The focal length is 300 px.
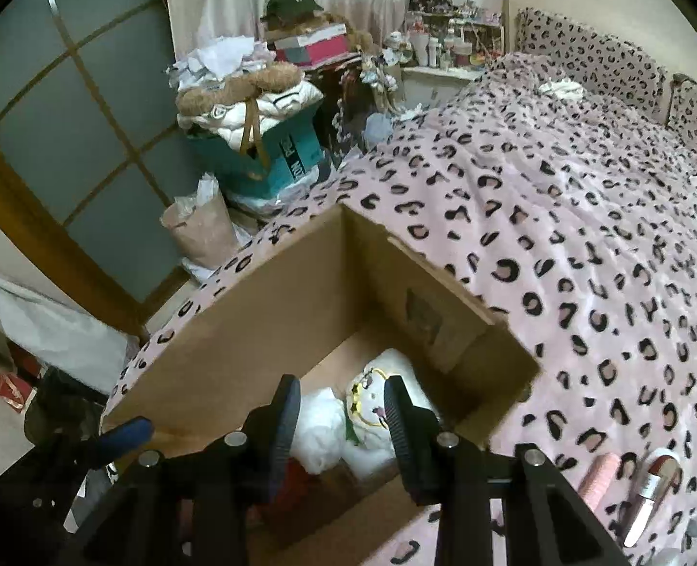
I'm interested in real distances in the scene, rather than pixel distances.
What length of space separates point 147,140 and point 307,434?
1.180 m

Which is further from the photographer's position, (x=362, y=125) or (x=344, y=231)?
(x=362, y=125)

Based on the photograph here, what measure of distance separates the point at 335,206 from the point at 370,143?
3.931 ft

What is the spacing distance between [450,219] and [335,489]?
0.345 metres

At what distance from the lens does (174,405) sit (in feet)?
0.601

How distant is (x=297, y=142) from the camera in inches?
35.74

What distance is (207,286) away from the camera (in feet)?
1.414

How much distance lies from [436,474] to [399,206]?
0.394 meters

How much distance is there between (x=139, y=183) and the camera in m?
0.909

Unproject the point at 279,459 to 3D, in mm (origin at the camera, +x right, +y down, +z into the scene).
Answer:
(-20, 50, 73)

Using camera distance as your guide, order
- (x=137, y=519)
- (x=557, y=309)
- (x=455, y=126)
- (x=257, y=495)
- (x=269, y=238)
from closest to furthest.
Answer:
(x=137, y=519) → (x=257, y=495) → (x=557, y=309) → (x=269, y=238) → (x=455, y=126)

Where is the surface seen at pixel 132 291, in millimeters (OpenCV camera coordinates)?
(-961, 22, 1071)

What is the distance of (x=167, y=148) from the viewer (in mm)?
926

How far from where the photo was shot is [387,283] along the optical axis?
7.66 inches

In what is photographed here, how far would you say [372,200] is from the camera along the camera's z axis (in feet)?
1.422

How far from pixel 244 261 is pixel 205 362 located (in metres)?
0.281

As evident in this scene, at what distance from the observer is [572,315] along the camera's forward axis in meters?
0.268

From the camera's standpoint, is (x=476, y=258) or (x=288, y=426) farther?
(x=476, y=258)

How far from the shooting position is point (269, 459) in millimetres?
68

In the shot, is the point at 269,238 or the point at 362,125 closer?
the point at 269,238

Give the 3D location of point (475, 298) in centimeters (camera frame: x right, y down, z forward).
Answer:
(5.9, 0.7, 12.9)

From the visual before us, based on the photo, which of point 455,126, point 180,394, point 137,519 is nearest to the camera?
point 137,519

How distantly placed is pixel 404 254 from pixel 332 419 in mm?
148
